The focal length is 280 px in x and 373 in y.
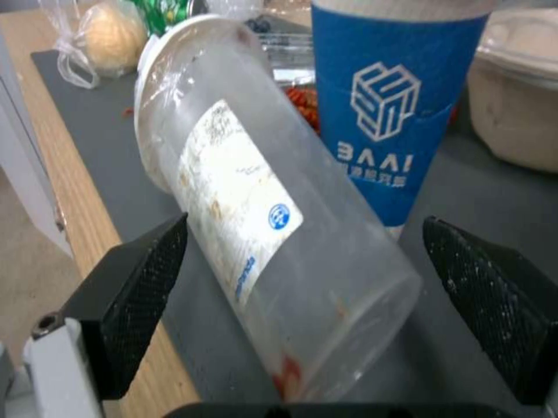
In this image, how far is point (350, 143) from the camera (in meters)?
0.14

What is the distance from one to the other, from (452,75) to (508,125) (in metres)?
0.13

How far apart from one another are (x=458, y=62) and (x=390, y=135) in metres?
0.03

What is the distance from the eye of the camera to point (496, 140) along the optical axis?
22.0 centimetres

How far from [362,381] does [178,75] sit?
5.67 inches

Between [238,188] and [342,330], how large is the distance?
2.08 inches

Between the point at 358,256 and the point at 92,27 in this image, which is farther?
the point at 92,27

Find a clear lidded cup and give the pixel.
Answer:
(255, 215)

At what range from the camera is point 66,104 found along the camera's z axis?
0.33 meters

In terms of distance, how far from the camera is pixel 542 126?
0.19 m

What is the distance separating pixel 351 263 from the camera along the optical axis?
0.09 metres

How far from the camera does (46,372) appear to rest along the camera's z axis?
6.1 cm

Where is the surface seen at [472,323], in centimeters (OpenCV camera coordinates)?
(6.4, 2.9, 9.4)

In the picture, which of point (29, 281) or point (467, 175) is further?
point (29, 281)

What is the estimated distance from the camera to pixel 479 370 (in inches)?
5.40

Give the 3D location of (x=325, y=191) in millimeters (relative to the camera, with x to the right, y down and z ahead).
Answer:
(16, -5, 104)

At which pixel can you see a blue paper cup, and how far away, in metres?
(387, 115), 0.125 metres

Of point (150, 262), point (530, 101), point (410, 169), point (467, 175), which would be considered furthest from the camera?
point (467, 175)

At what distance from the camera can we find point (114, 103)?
0.33 meters
